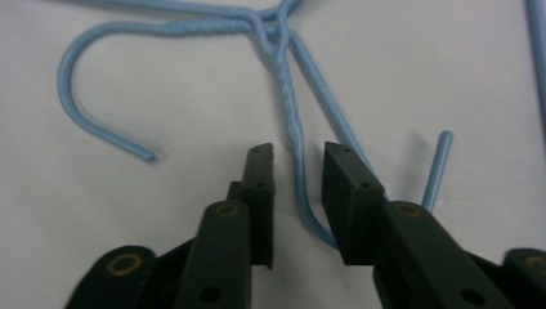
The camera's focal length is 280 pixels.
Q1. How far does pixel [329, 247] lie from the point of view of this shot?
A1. It's roughly 11.1 cm from the lens.

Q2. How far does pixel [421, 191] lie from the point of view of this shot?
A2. It's roughly 11.2 cm from the lens.

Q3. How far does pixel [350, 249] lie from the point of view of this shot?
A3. It's roughly 7.4 cm from the lens.

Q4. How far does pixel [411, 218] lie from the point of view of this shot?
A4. It's roughly 6.5 cm from the lens.

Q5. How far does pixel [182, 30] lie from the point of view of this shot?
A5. It's roughly 11.8 cm from the lens.

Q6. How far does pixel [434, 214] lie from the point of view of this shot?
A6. It's roughly 11.1 cm from the lens.

